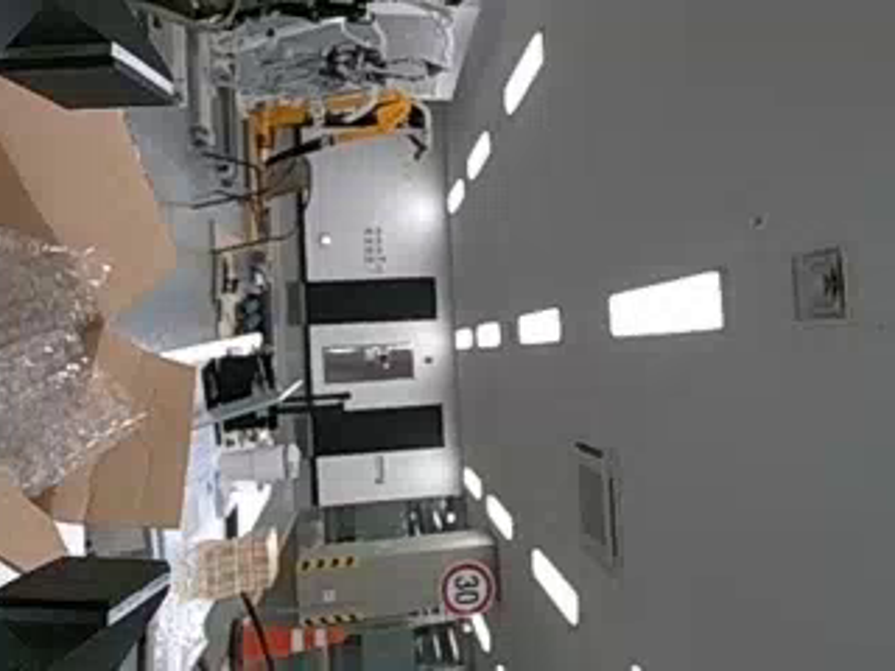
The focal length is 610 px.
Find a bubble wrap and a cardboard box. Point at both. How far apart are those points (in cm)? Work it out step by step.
Bubble wrap: pixel (48, 412), depth: about 34.2 cm
Cardboard box: pixel (54, 183), depth: about 33.1 cm
Offset in the image plane: about 12.9 cm
Depth offset = 34.2 - 33.1 = 1.1 cm
Distance = sqrt(offset in the image plane^2 + depth offset^2) = sqrt(12.9^2 + 1.1^2) = 12.9 cm
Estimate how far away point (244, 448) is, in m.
1.618
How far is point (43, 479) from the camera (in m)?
0.329
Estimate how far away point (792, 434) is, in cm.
235.5
